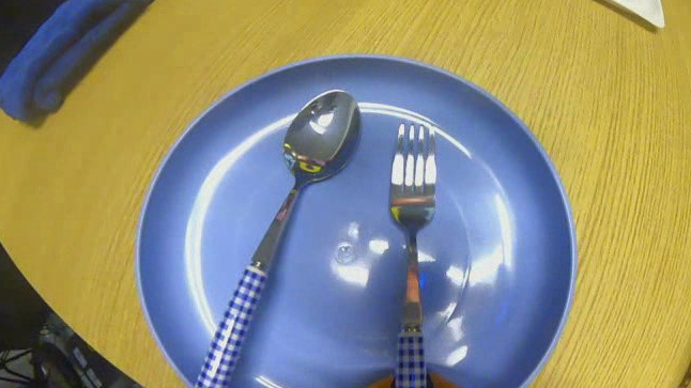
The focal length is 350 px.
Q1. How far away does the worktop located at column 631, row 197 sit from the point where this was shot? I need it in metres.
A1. 0.157 metres

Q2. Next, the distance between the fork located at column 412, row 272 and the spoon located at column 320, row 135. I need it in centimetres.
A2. 8.5 centimetres

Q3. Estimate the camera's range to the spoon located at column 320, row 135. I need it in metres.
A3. 0.167 metres

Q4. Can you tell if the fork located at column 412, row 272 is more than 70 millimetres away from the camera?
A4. yep

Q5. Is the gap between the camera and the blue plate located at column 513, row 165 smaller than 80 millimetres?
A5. nope

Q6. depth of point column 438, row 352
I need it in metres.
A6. 0.138 metres

